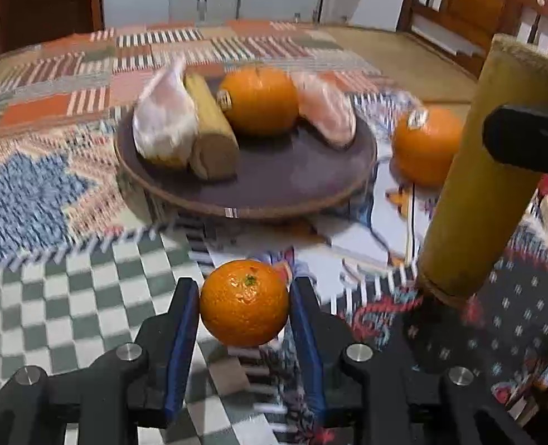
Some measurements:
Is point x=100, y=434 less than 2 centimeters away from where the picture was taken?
No.
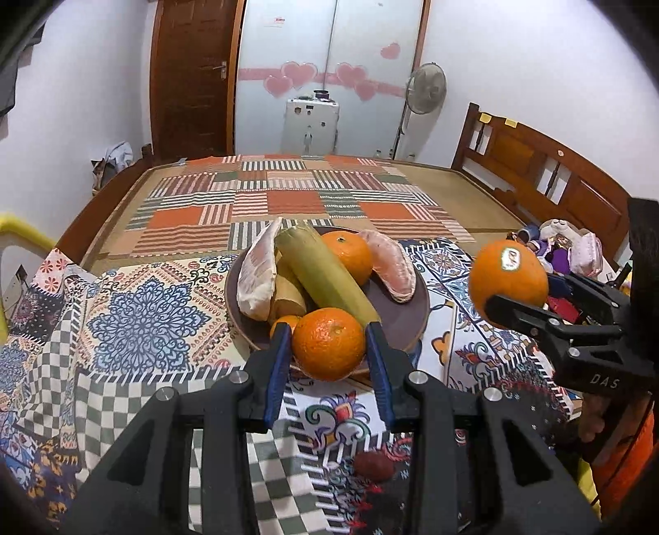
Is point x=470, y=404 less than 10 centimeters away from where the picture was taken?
Yes.
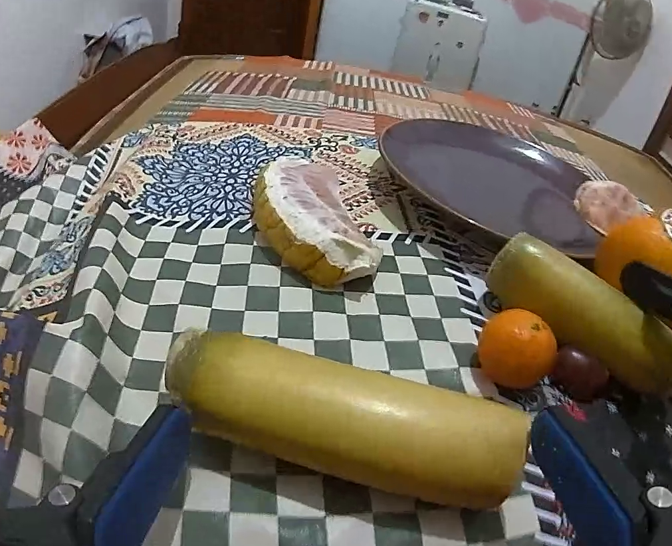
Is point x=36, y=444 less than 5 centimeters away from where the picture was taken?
No.
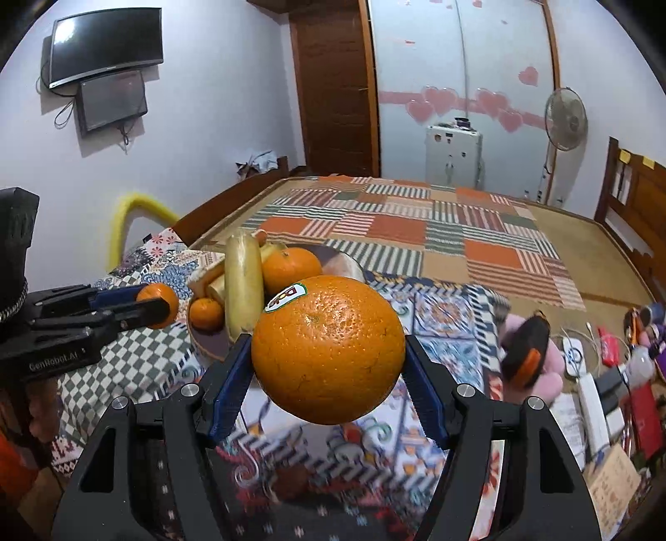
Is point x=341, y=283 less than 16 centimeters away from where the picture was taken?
Yes.
